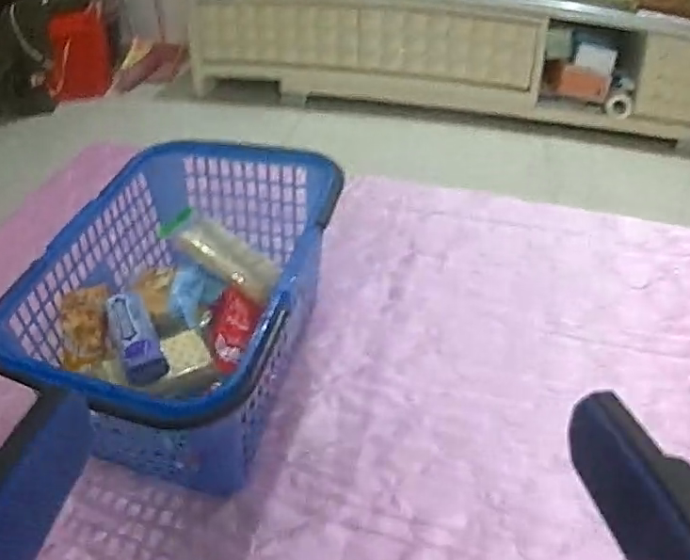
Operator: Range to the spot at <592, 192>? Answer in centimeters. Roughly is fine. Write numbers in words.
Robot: one hundred thirty-seven centimetres
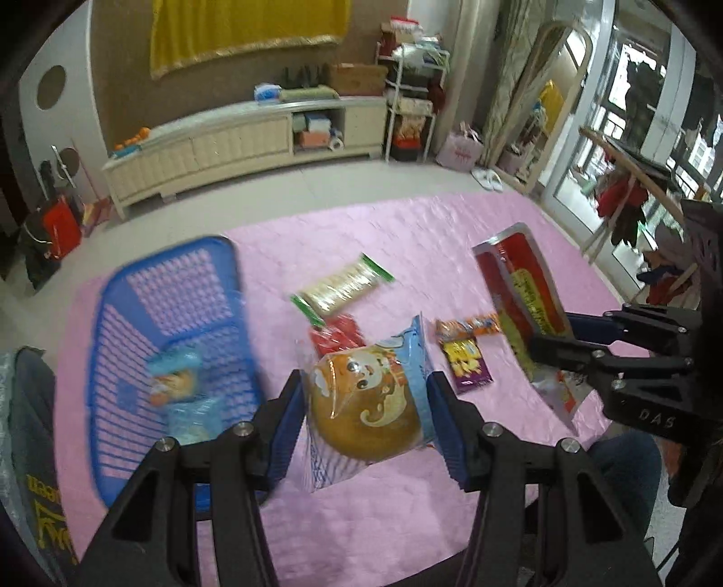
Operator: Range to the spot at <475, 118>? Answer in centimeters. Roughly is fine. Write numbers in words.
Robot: one hundred forty-nine centimetres
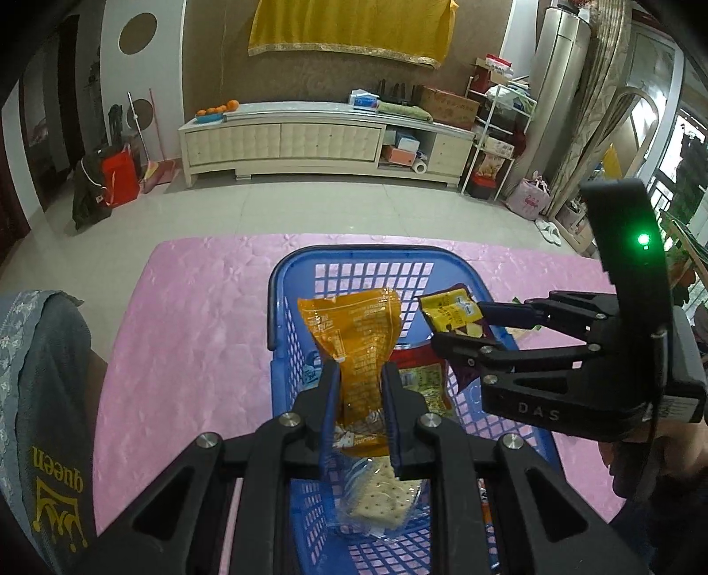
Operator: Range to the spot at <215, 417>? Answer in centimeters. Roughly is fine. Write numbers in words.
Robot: twenty-two centimetres
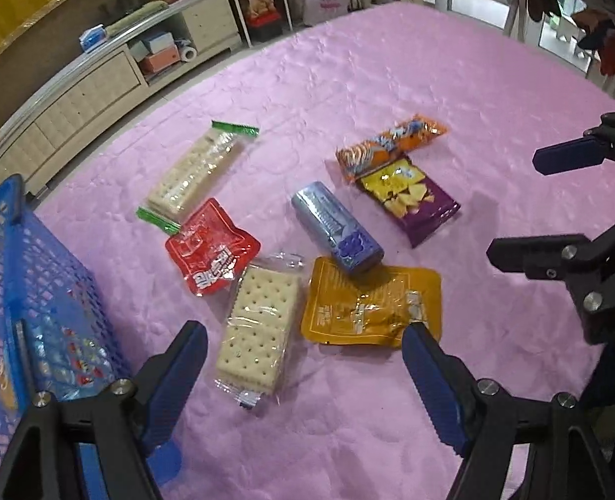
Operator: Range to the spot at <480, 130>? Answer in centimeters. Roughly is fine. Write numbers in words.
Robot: twenty-five centimetres
